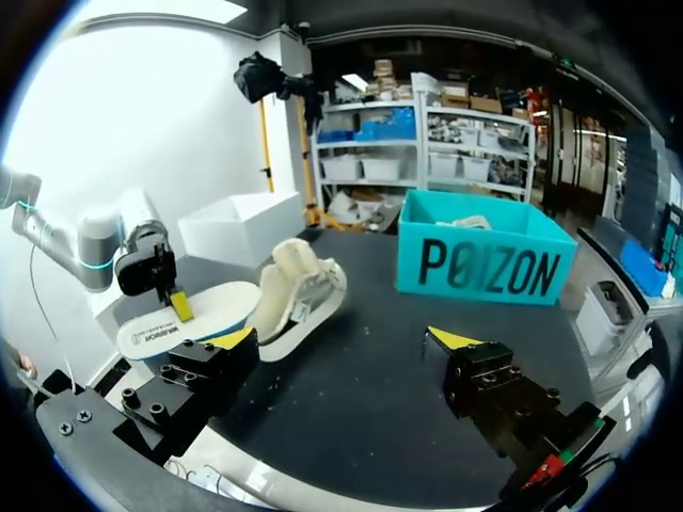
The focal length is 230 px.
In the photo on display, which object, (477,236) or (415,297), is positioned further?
(415,297)

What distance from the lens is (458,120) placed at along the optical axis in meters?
1.79

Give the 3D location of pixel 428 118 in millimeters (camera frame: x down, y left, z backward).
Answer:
(-1340, -852, -1855)

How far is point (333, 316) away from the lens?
418 millimetres

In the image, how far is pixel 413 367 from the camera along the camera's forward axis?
297 mm

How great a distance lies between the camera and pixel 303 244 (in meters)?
0.38

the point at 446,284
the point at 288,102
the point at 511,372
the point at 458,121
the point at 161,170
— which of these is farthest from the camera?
the point at 288,102

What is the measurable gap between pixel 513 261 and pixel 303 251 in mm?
397

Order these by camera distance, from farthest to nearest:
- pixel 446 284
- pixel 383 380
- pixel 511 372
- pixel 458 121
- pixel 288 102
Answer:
pixel 288 102, pixel 458 121, pixel 446 284, pixel 383 380, pixel 511 372

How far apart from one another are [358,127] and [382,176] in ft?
2.56

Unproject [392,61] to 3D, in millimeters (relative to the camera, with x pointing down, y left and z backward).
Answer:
(-2377, -607, -1997)

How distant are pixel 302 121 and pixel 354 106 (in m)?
0.58

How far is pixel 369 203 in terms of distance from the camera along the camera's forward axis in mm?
2549

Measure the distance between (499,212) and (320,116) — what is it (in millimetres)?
2105

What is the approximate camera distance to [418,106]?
70.90 inches

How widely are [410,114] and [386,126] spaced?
285 mm

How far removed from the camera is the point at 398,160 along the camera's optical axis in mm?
2230

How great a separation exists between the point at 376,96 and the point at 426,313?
244.2cm

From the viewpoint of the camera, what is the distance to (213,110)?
1391 millimetres

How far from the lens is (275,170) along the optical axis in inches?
92.44

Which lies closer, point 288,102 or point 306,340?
point 306,340

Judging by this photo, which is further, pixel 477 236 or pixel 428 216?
pixel 428 216

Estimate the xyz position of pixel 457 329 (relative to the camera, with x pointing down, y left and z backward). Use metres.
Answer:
(0.136, -0.204, -0.350)
